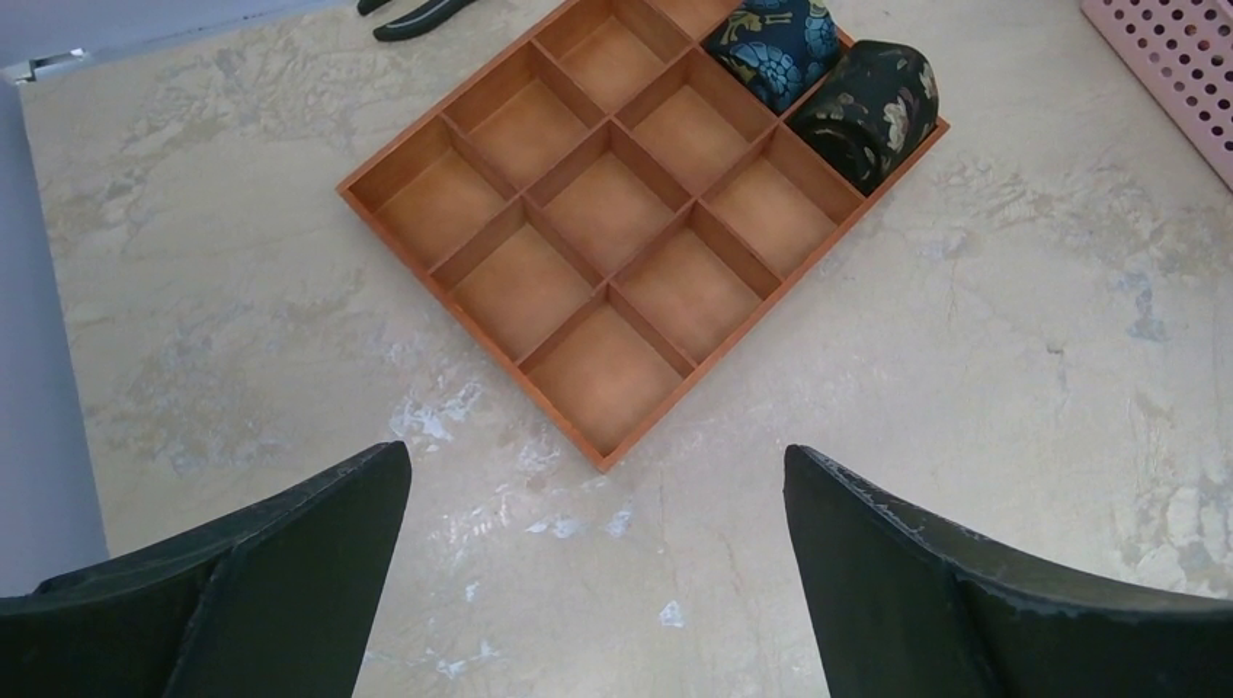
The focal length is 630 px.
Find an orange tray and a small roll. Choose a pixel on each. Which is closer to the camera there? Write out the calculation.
Orange tray: at (601, 202), depth ≈ 46.7 cm
Small roll: at (867, 117), depth ≈ 39.9 cm
Comparison: 39.9 < 46.7
Closer: small roll
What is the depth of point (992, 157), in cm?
49.6
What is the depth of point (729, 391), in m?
0.450
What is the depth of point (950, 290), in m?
0.472
